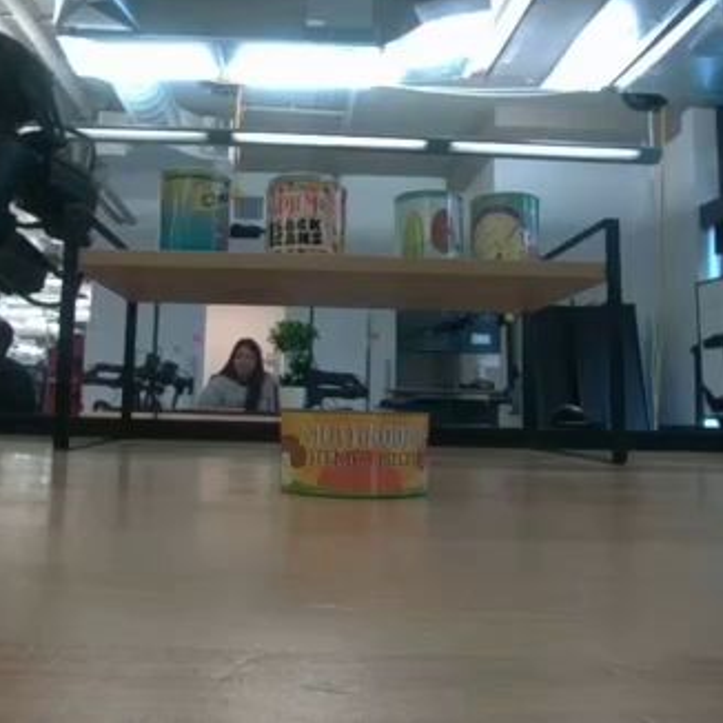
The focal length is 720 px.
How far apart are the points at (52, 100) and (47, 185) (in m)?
0.076
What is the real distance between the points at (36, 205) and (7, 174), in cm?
4.6
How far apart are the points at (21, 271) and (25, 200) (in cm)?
13.1
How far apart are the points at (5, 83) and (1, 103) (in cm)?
1.9
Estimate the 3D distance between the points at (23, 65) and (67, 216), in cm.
13.7
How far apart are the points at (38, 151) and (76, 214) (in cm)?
6.5
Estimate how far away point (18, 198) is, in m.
0.669
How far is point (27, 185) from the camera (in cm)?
66.6
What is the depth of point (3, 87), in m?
0.621
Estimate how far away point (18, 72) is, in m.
0.631
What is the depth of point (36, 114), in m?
0.642
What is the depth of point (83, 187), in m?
0.699
